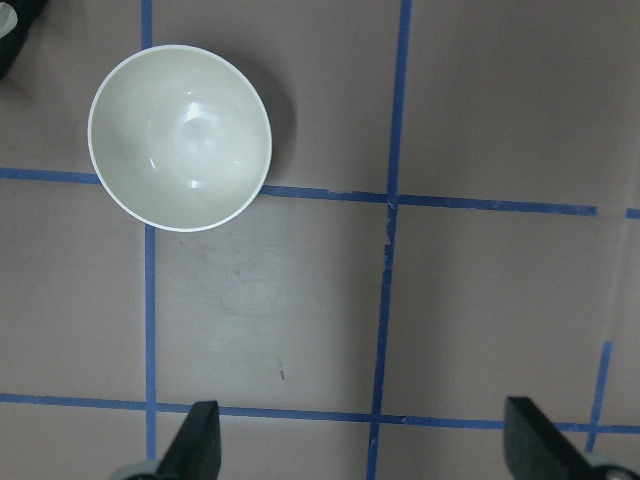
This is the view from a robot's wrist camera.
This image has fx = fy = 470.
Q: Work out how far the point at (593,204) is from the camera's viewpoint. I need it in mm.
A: 462 millimetres
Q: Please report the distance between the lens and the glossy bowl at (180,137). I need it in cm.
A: 44.4 centimetres
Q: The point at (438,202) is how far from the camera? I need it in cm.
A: 46.2 centimetres
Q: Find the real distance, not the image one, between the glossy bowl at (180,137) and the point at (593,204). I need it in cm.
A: 40.8 centimetres
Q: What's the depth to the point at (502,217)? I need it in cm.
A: 46.6 centimetres
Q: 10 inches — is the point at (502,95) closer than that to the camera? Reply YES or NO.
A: NO
